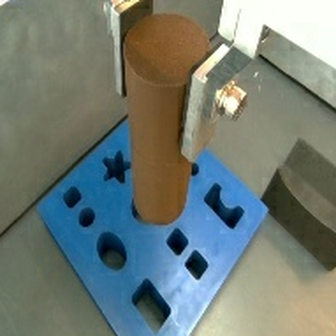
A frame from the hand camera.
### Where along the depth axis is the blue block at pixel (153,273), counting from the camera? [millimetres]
347 millimetres.

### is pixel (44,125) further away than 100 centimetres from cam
Nope.

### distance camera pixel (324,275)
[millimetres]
419 millimetres.

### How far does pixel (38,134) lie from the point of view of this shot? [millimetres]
421 millimetres.

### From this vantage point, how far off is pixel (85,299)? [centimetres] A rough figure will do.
37 centimetres.

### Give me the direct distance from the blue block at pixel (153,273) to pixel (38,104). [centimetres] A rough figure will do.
27 centimetres.

